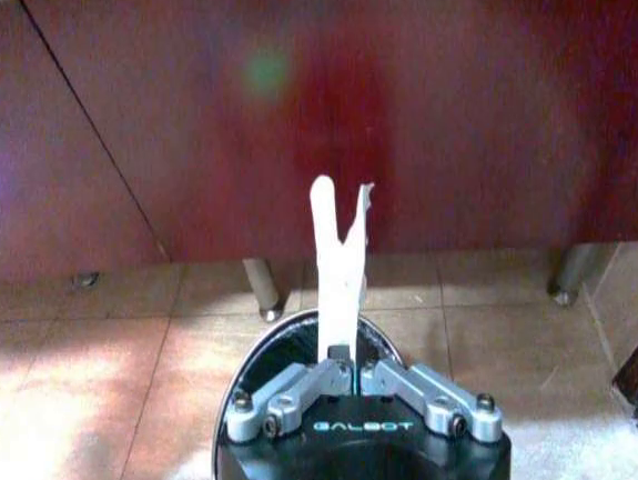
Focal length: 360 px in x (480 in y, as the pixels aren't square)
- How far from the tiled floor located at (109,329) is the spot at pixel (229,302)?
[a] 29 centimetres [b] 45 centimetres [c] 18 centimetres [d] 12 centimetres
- a
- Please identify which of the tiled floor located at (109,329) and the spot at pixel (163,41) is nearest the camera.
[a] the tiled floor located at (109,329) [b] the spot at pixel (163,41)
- b
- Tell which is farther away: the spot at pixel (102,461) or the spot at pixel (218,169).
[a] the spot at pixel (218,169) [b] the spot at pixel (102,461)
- b
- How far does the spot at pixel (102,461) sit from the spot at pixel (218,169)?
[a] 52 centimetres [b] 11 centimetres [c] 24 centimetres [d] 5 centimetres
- a
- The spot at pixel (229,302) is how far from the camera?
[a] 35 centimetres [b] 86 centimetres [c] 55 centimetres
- b
